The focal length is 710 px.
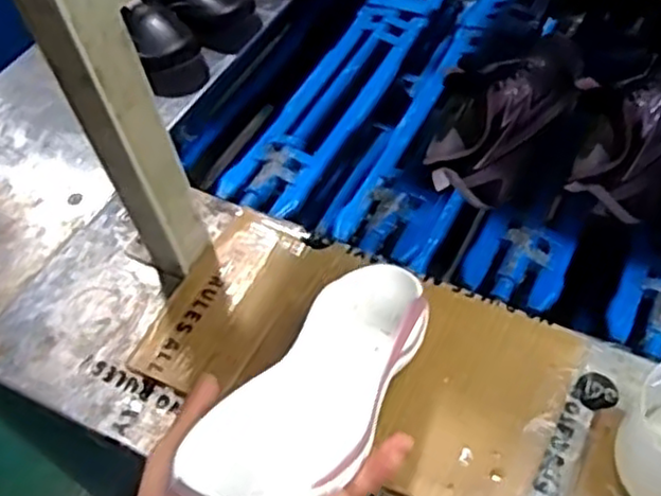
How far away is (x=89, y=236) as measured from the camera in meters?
0.694

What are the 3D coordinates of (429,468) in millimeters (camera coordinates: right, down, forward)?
(74, 162, 524)

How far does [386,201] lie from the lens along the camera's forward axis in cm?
71.7

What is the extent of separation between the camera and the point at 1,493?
132.7 centimetres

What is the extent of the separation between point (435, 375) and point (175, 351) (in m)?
0.215

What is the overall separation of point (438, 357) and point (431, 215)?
185 millimetres

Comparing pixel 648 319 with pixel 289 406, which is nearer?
pixel 289 406

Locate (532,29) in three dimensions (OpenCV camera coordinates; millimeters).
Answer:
(255, -276, 860)

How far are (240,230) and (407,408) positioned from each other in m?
0.234

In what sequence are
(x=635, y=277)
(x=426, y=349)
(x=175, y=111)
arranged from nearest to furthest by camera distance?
(x=426, y=349) → (x=635, y=277) → (x=175, y=111)

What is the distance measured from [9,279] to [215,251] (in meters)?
0.184

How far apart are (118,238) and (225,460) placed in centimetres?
31.7

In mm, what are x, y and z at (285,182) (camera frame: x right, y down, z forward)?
(-46, -70, 770)

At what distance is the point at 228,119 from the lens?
0.850 meters

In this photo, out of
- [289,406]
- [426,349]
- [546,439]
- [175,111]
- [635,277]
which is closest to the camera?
[289,406]

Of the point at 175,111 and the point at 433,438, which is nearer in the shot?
the point at 433,438

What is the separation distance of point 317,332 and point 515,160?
29.5cm

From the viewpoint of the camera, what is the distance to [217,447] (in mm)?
442

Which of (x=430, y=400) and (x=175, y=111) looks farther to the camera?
(x=175, y=111)

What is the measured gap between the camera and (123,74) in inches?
19.36

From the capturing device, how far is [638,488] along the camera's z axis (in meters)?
0.465

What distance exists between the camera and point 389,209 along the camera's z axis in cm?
71.1

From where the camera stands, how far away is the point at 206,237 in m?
0.656
